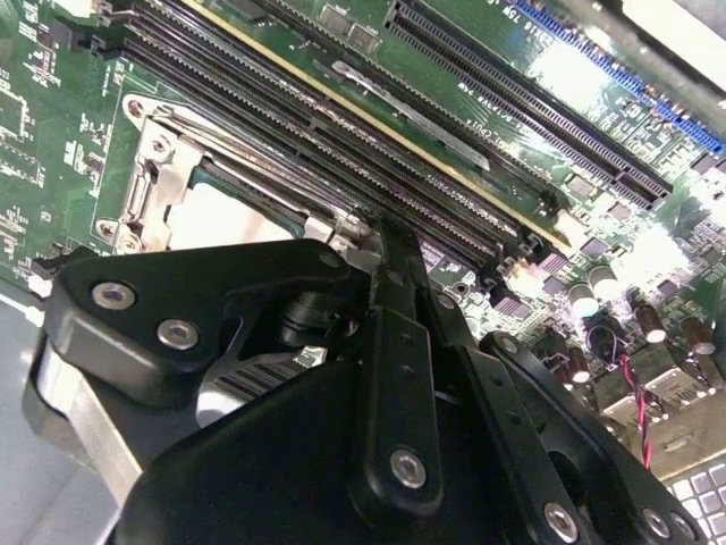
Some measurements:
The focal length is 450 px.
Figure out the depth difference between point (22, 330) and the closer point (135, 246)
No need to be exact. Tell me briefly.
0.03 meters, approximately.
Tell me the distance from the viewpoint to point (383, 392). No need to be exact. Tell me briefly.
Roughly 0.07 meters from the viewpoint.
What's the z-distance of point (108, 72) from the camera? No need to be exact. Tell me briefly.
Around 0.14 meters.
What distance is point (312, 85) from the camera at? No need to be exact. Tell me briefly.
Looks like 0.13 meters.
